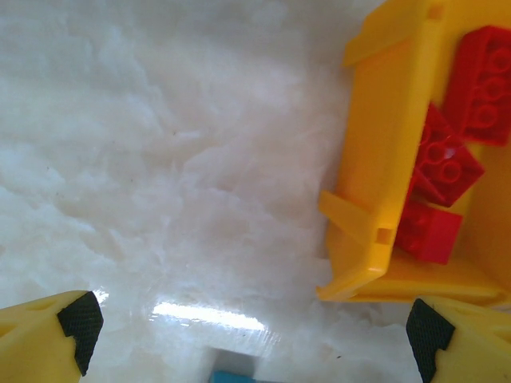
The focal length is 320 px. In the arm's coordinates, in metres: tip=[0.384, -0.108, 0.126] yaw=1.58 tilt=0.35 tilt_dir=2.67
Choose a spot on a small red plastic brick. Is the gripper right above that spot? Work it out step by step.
Small red plastic brick: at (476, 108)
Spot straight below the gripper: (223, 222)
Gap right in the picture ≈ 0.147 m
Gap up in the picture ≈ 0.072 m
Picture right, in the arm's axes = (cos(yaw), sin(yaw)) = (cos(1.58), sin(1.58)) = (-0.009, 1.000)
Picture up, in the arm's axes = (-sin(yaw), cos(yaw)) = (-1.000, -0.009)
Move = gap right × picture right + gap up × picture up = 0.147 × (-0.009, 1.000) + 0.072 × (-1.000, -0.009) = (-0.073, 0.146) m
New position = tip + move = (0.384, -0.108) + (-0.073, 0.146) = (0.311, 0.038) m
Length of the move = √((-0.073)² + 0.146²) = 0.163 m
Lined up (within 0.02 m)? 0.163 ≥ 0.02, so no
